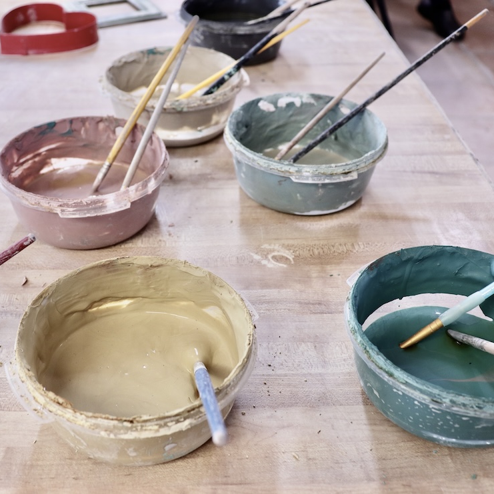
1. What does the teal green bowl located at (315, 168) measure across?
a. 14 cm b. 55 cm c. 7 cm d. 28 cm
a
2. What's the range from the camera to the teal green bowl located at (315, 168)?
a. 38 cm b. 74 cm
b
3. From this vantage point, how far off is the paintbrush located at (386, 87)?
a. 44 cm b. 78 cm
b
